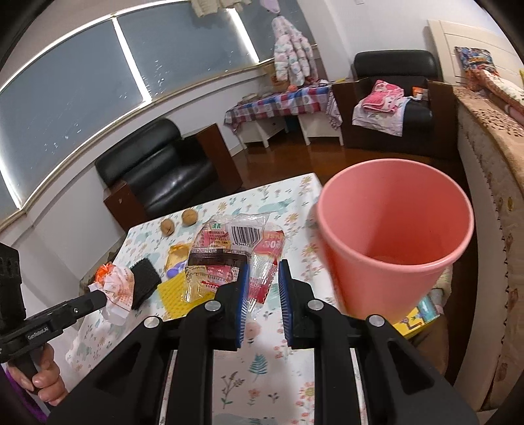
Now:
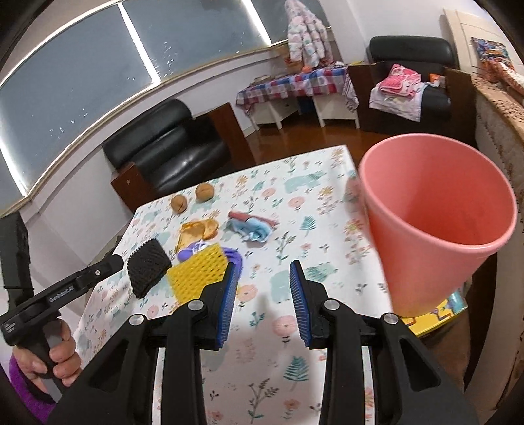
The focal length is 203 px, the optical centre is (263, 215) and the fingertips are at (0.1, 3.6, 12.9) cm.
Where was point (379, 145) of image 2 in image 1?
[340, 174]
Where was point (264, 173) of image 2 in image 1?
[241, 200]
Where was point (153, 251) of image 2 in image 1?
[145, 269]
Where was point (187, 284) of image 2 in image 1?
[174, 297]
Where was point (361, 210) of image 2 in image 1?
[318, 235]
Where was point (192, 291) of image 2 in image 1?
[178, 303]
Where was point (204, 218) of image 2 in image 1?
[189, 241]
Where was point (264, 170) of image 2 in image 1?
[241, 197]
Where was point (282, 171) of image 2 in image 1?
[256, 199]
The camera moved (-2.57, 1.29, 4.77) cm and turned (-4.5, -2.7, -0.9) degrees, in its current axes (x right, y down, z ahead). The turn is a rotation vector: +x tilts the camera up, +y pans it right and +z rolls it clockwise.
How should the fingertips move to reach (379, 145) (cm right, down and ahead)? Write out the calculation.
Match in image 1: (340, 174)
Lens distortion: too large to triangulate
Depth ≈ 23.7 cm
Right of the camera ≈ 16.3 cm
Down from the camera ≈ -9.8 cm
Offset = (right, down, depth) − fingertips = (16.3, -9.8, 23.7) − (0.1, 3.6, 12.9) = (16.2, -13.4, 10.8) cm
Between the fingers? no
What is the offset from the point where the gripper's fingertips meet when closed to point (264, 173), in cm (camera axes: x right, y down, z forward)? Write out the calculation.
Match in image 1: (241, 200)
Lens distortion: small
Without the rotation = (241, 200) rotated by (4.5, 2.7, 0.9) degrees = (251, 184)
Shift in x = 251 − 264 = -13 px
Pixels from centre = 251 − 263 = -12 px
Depth = (focal length × move right − pixels from centre × move ahead) / shift = (203 × (-2.57) − (-12) × 4.77) / (-13) = (-521.71 − (-57.24)) / (-13) = -464.47 / (-13) = 35.7 cm
Right of the camera = (x − centre x) × depth / focal length = (264 − 263) × 35.7 / 203 = 0.2 cm
Down from the camera = (y − centre y) × depth / focal length = (173 − 215) × 35.7 / 203 = -7.4 cm
Offset = (right, down, depth) − fingertips = (0.2, -7.4, 35.7) − (0.1, 3.6, 12.9) = (0.1, -11.0, 22.8) cm
Between the fingers? no
